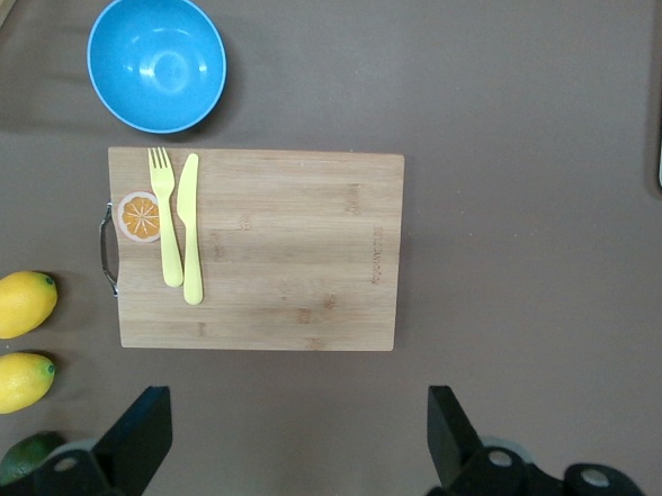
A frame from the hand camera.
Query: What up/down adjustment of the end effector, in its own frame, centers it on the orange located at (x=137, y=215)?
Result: The gripper should go 2.0 in up.
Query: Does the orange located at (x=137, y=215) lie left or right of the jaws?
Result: From what I can see, left.
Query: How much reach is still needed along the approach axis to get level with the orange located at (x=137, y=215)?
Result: 12.9 in more.
